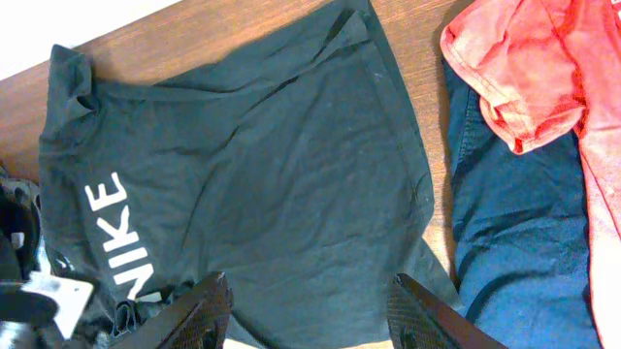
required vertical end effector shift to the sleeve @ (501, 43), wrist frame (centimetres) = 6 up
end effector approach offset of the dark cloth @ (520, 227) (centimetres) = 22
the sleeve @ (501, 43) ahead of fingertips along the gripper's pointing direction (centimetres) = 31
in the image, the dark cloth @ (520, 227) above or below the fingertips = above
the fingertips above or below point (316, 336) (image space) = above
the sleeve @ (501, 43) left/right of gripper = right
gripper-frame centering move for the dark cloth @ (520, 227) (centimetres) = 24 right, 13 down
